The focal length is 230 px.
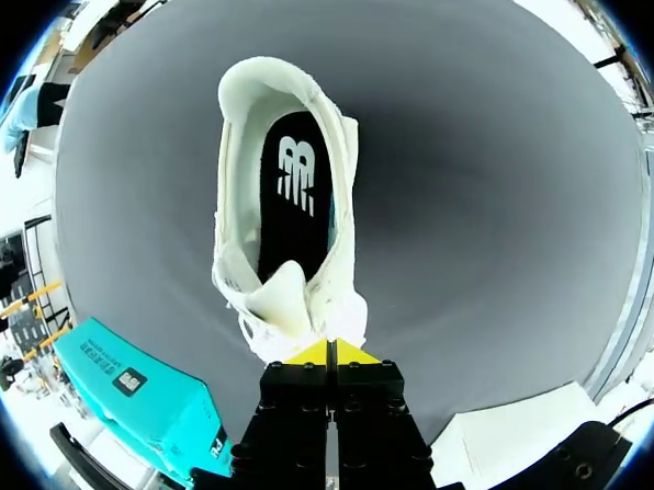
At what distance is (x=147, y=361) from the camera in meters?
0.284

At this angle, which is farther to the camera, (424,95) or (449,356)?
(449,356)

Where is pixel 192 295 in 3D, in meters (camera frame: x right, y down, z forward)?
(-0.167, 0.061, 0.248)

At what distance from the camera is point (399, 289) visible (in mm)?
215

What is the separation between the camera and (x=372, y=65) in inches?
6.74

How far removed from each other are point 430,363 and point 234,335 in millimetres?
240

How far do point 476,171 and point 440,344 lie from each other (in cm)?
19.0

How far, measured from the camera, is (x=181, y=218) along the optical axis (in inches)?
8.98

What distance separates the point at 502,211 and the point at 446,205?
0.068m

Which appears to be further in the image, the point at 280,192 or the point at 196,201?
the point at 196,201

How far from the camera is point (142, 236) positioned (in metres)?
0.242

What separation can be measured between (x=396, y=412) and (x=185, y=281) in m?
0.271

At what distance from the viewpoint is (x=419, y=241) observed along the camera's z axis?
0.203 metres

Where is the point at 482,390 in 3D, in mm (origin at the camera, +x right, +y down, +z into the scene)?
(226, 213, 232)

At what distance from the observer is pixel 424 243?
20.3 centimetres

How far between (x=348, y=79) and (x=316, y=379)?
23.1cm

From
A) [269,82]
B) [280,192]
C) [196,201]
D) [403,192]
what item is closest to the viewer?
[269,82]

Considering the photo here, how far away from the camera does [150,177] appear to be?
0.731 feet

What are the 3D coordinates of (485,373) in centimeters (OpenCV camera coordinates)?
(21.6, 17.4, 22.5)

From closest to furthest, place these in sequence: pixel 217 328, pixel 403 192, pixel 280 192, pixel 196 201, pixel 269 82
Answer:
pixel 269 82 → pixel 280 192 → pixel 403 192 → pixel 196 201 → pixel 217 328

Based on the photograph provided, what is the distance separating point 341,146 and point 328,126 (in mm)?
14

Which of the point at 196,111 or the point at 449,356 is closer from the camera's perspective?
the point at 196,111

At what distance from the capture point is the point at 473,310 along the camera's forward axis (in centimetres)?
21.0
